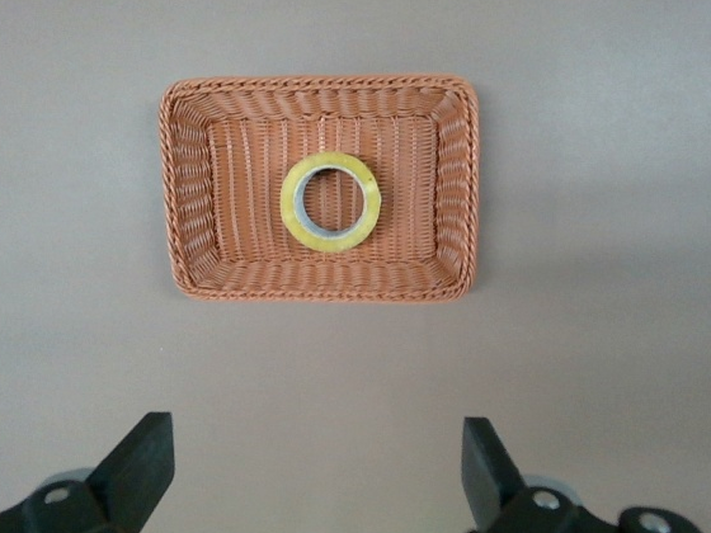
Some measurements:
> Could you work out the distance between point (695, 234) and the basket at (320, 84)? Round it.
48 cm
> Please tell me the depth of point (457, 69) as seen from the camera. Round it.
56 cm
> What's the camera's distance to the basket at (320, 84)? Round it.
52 cm
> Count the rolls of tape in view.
One roll
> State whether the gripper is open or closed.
The gripper is open, with its two fingers wide apart.
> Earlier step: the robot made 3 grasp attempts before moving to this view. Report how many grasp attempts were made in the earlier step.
3 grasp attempts
> Is it more than 100 cm from the camera to point (681, 402)? Reply YES or NO.
NO
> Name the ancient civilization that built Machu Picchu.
Machu Picchu was built by the Inca civilization.
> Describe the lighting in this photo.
The lighting is soft and fairly even, with only faint shadows on the grey surface.
